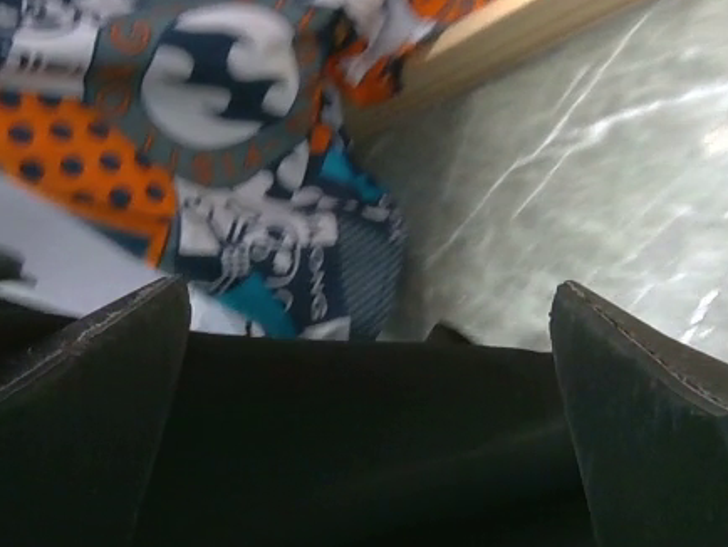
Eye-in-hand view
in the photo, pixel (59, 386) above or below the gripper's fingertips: below
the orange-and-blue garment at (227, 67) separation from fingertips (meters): 0.284
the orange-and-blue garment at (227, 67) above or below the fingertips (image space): above
